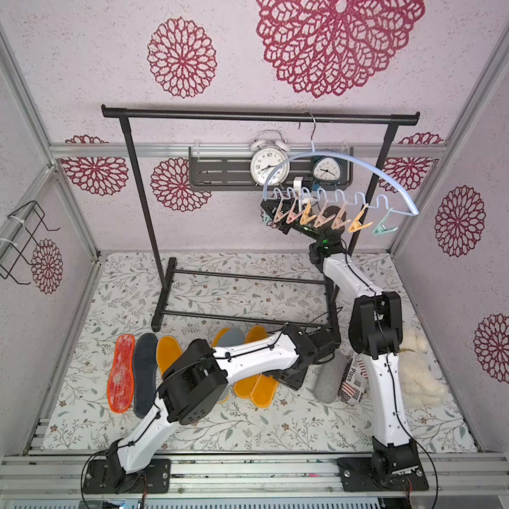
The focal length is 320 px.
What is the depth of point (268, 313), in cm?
106.4
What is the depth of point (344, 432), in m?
0.820
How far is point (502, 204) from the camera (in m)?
0.786
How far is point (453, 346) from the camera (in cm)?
96.4
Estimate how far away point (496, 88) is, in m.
0.799
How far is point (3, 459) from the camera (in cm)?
78.2
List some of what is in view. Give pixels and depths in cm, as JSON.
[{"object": "red translucent gel insole", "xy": [121, 379], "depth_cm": 90.2}, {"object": "grey felt roll", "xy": [328, 376], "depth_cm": 88.3}, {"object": "aluminium base rail", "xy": [51, 469], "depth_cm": 77.1}]
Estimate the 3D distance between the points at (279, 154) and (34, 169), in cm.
70.5
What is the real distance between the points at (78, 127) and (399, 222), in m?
1.121
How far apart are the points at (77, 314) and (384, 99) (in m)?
1.159
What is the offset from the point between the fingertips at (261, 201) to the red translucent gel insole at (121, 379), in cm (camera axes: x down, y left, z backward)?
50.2, 39.8, -2.9
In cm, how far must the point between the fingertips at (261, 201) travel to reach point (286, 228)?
10.4
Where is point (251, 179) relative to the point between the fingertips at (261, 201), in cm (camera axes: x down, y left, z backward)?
-8.3, 2.5, -6.8
